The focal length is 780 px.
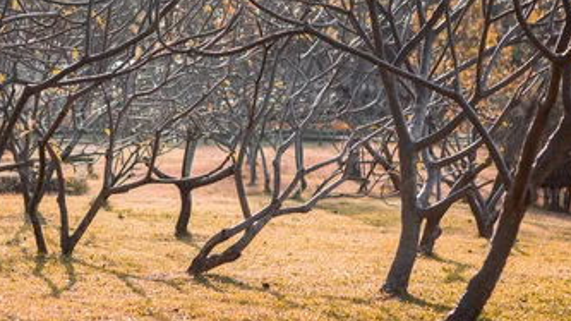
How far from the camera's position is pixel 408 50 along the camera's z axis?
9.87 metres

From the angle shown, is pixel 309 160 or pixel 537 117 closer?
pixel 537 117

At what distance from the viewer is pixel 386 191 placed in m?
33.6

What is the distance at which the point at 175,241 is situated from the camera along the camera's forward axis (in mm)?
16565

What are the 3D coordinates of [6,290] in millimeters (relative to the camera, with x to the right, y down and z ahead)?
(-3628, 1702, 9911)

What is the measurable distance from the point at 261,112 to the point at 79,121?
370 inches

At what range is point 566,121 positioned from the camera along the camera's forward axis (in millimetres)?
6519

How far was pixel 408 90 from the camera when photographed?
13.9 m

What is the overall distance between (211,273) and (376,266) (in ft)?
9.34

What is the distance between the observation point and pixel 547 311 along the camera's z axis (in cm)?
976

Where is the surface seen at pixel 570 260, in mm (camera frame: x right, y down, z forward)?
(5238, 1831, 15243)

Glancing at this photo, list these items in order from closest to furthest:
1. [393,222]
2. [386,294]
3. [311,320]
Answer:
1. [311,320]
2. [386,294]
3. [393,222]

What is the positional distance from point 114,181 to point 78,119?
6742 millimetres

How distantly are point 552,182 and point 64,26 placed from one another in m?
22.9

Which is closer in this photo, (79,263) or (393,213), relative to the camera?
(79,263)

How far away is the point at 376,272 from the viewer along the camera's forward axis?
41.7ft

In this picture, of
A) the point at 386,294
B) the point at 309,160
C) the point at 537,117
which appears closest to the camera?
the point at 537,117

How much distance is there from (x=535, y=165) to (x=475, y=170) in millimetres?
6048

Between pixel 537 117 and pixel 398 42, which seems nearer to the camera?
pixel 537 117

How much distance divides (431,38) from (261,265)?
4705 mm

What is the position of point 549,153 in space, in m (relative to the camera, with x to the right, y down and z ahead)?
(2.17, -0.06, 6.75)

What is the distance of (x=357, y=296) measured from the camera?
10547 mm

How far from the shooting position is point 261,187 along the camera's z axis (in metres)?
32.6
